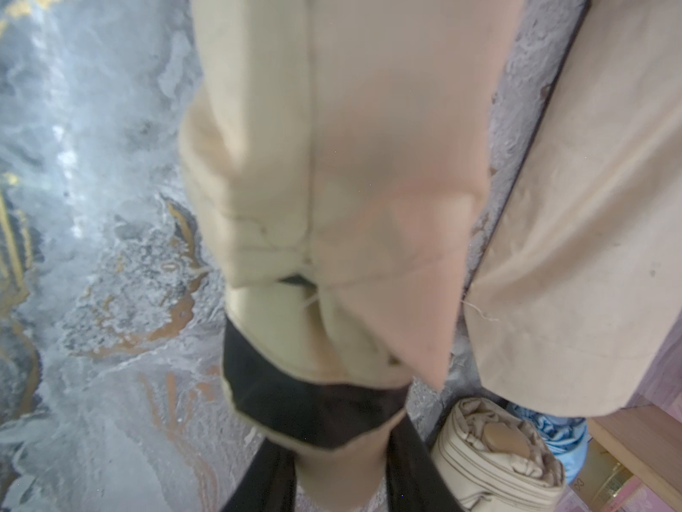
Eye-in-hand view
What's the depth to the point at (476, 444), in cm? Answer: 15.3
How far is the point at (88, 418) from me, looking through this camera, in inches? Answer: 3.7
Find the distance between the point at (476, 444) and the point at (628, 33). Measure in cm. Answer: 17.0
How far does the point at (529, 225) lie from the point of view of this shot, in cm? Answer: 11.8
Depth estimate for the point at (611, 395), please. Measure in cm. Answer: 12.3
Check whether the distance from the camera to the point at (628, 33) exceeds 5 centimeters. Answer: Yes.
